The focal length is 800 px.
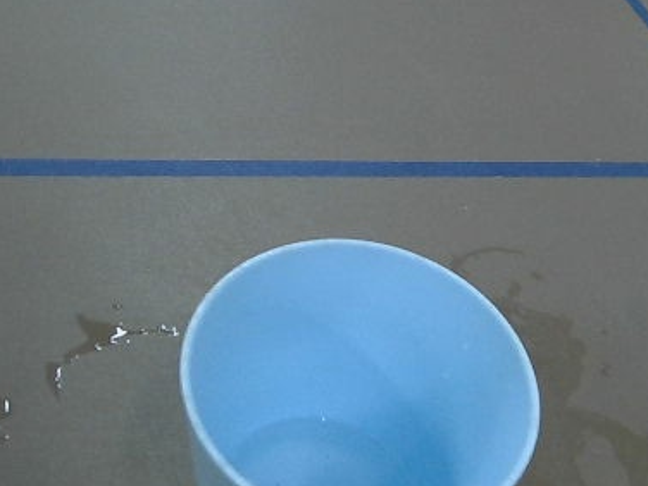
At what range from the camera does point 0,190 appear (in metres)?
0.306

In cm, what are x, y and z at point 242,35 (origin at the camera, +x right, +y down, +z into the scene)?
(-4.2, -10.6, 40.8)

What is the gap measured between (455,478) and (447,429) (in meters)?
0.012

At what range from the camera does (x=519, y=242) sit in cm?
33.2

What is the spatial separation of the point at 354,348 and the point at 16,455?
0.105 m

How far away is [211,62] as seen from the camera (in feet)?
1.270

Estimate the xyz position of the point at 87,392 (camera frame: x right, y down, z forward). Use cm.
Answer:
(-7.5, 4.7, 25.0)

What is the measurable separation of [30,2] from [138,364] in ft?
0.754

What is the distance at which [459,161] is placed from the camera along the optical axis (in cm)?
36.4

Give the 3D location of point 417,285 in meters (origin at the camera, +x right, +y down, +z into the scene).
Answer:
(0.023, 0.010, 0.196)

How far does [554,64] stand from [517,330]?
19.8 centimetres

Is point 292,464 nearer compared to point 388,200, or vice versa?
point 292,464

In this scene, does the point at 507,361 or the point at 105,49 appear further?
the point at 105,49

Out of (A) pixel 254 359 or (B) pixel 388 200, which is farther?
(B) pixel 388 200

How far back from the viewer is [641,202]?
36.3 cm

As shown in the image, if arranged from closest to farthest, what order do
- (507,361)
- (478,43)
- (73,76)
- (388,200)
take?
1. (507,361)
2. (388,200)
3. (73,76)
4. (478,43)

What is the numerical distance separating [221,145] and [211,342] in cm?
17.8

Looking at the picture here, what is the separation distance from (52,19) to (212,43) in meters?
0.079

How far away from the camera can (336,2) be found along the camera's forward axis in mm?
447

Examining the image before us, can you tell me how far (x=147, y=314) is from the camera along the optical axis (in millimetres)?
275

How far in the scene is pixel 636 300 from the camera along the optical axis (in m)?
0.317

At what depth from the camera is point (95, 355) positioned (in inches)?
10.22

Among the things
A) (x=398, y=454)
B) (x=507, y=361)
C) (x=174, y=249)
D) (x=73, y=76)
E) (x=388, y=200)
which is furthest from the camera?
(x=73, y=76)
